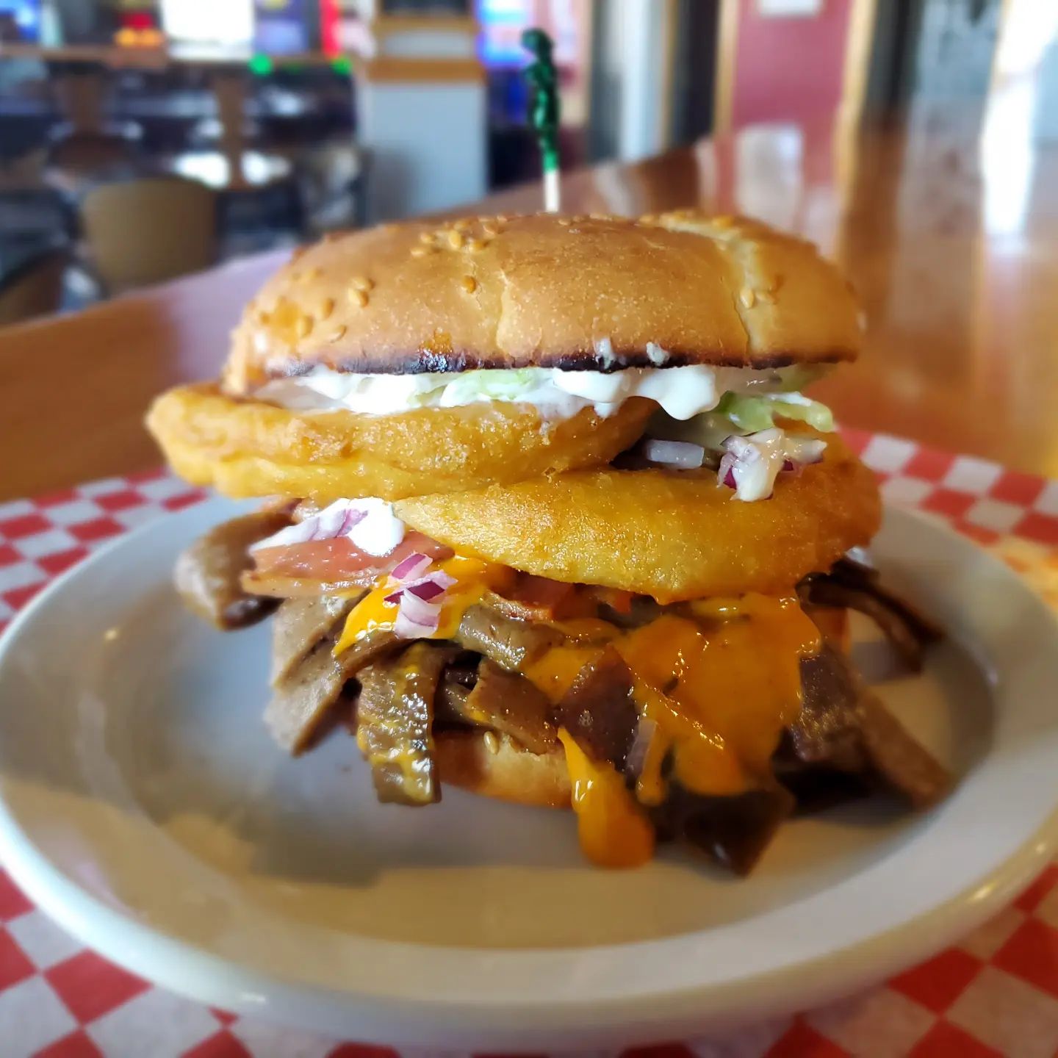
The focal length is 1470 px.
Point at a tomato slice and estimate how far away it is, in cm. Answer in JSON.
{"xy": [341, 558], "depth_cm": 28.5}
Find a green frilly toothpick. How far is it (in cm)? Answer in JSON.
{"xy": [545, 109], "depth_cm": 32.5}
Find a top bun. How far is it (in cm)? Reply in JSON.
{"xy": [547, 300], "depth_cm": 24.8}
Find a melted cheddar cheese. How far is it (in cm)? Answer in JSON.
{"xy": [673, 687], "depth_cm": 25.6}
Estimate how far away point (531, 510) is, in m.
0.256
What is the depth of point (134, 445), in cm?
43.5
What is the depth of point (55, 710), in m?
0.281
